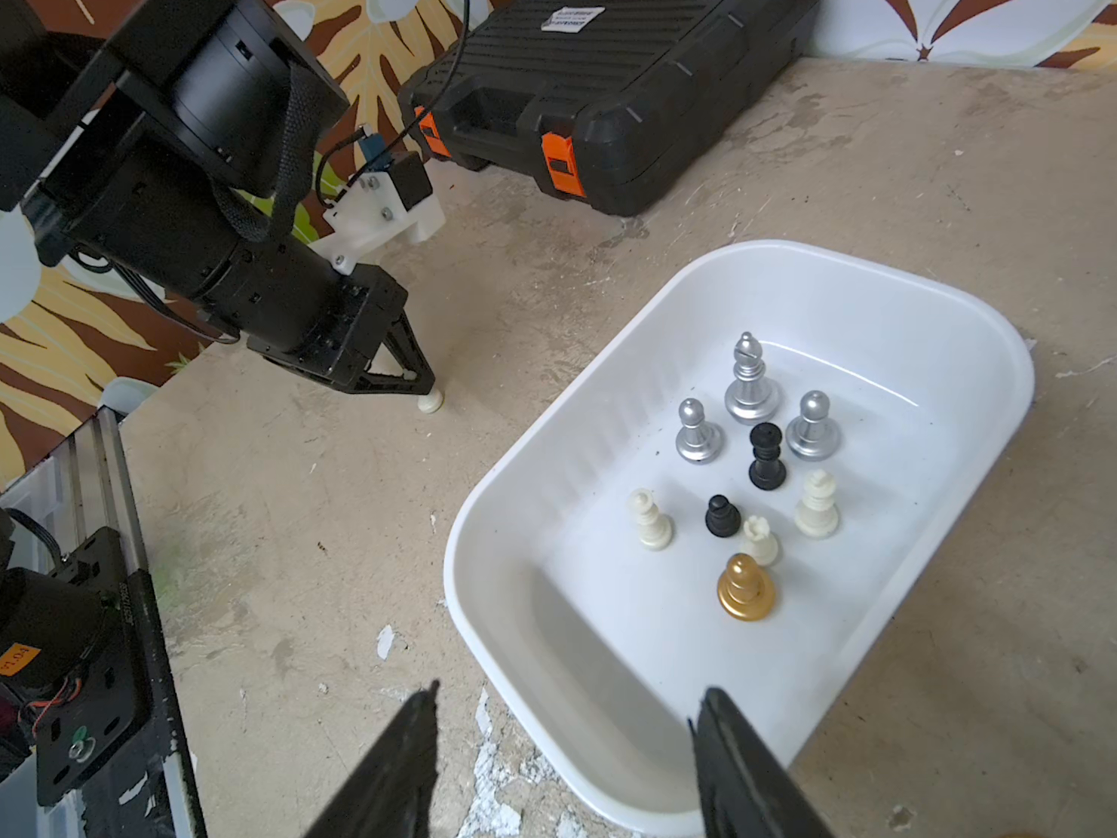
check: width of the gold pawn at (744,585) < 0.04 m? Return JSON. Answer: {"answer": true}
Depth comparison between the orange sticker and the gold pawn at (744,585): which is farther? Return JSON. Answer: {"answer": "orange sticker"}
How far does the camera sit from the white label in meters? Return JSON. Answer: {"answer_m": 0.52}
